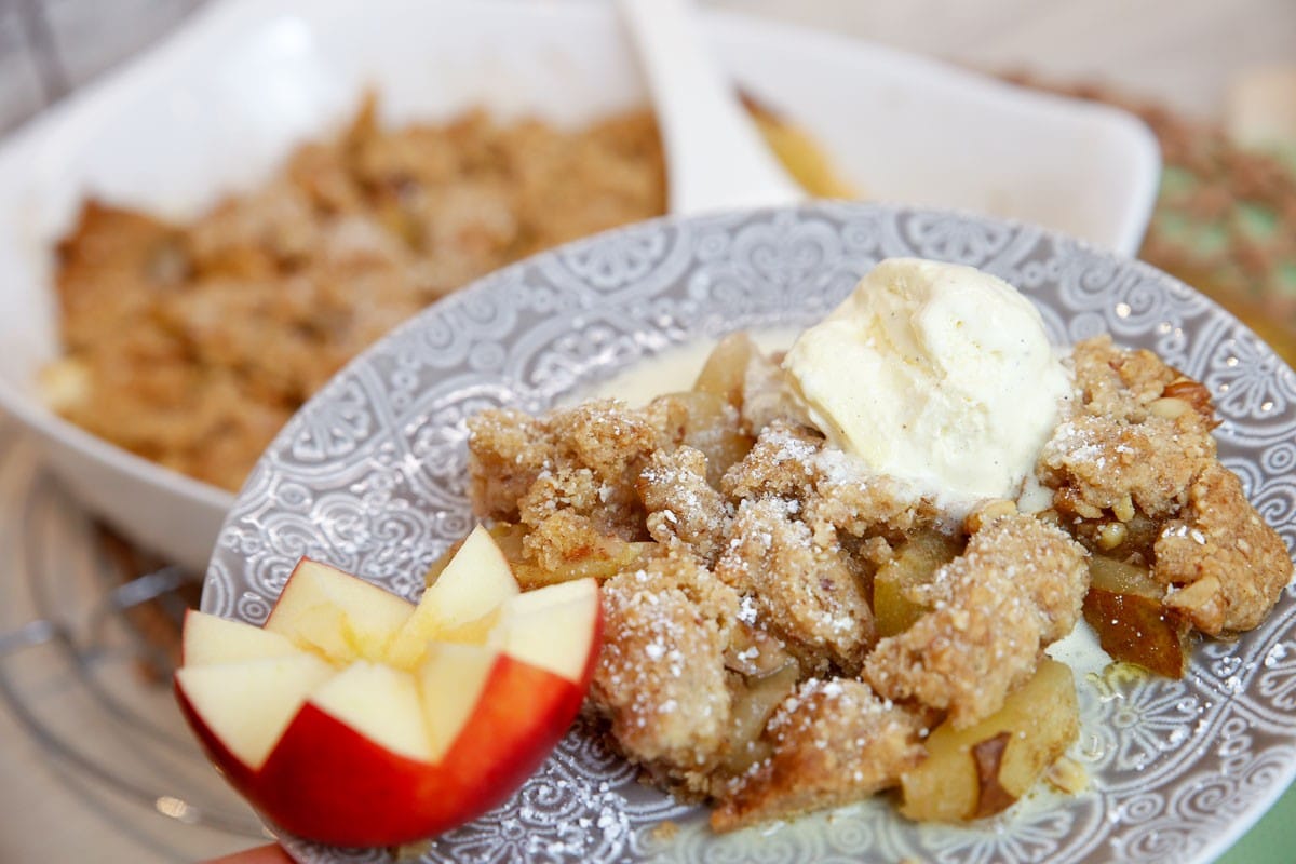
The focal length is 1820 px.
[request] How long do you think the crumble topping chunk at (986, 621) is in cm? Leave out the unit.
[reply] 4
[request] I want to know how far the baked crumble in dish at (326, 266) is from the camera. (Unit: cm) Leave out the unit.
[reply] 54
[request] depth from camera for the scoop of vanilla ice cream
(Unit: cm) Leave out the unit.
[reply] 33
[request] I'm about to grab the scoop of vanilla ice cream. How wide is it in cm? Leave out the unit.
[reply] 5
